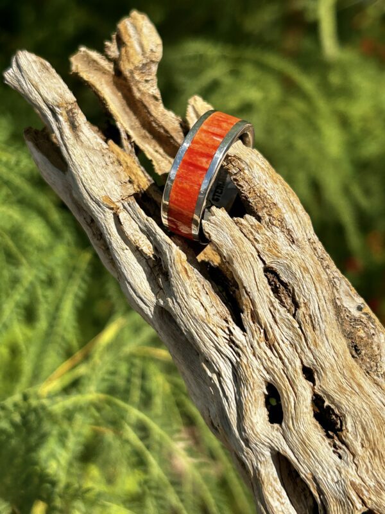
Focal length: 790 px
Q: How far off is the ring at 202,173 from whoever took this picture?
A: 129mm
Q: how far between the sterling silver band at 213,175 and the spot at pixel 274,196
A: 13mm
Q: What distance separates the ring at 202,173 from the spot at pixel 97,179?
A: 22mm
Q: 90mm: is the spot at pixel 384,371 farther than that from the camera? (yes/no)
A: yes
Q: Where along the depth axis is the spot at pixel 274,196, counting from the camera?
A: 135mm
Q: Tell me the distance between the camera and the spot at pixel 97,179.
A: 141mm
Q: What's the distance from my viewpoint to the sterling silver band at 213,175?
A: 129mm
